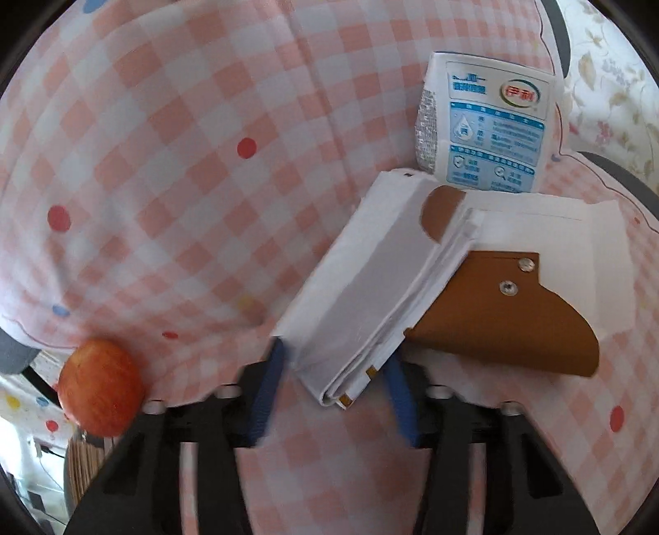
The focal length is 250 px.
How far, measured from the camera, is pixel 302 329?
0.409 feet

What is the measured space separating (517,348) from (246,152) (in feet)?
0.454

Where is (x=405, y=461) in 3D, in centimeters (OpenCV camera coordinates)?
(3.0, 7.5, 8.2)

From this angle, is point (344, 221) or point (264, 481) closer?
point (264, 481)

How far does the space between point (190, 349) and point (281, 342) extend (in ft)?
0.287

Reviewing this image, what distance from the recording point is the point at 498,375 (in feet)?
0.287

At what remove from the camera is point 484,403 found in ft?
0.276

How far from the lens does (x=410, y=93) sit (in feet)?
0.355

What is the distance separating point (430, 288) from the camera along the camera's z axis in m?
0.104

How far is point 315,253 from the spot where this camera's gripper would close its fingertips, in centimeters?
5.8

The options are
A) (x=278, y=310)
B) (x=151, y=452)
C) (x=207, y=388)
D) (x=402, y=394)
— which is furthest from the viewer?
(x=278, y=310)

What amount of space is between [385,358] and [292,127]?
0.111 m

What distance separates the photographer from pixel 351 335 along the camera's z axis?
10.9 centimetres

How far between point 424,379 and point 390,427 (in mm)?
31

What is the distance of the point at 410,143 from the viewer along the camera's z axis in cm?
13.3

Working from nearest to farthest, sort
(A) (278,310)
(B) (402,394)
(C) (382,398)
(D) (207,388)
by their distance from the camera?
(B) (402,394) < (C) (382,398) < (D) (207,388) < (A) (278,310)

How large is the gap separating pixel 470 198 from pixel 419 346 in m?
0.083

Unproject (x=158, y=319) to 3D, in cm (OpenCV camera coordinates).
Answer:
(-11.2, 2.6, 13.5)

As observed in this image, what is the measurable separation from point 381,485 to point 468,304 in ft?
0.271

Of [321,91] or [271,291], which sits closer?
[321,91]

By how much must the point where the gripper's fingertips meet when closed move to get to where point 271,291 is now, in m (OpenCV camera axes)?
(-0.037, -0.028, 0.022)

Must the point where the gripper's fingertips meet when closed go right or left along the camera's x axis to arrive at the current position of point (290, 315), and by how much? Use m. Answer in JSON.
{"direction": "left", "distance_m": 0.022}

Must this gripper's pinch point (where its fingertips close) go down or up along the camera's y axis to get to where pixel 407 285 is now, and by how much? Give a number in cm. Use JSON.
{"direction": "up", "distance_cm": 3.3}

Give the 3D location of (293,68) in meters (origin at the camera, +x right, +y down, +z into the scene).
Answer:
(-0.017, -0.091, 0.080)

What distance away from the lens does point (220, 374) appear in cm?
13.4

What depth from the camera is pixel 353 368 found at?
0.104m
